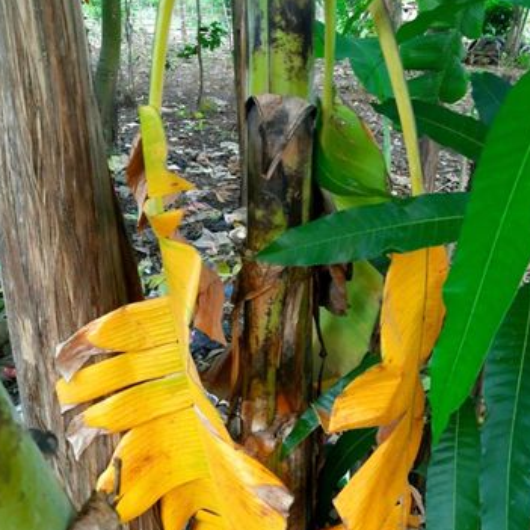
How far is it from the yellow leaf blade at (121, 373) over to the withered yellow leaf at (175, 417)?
I get 0.4 feet.
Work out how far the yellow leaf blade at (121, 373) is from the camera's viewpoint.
4.8 feet.
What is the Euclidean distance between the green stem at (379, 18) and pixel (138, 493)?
Around 2.8 feet, point to point.
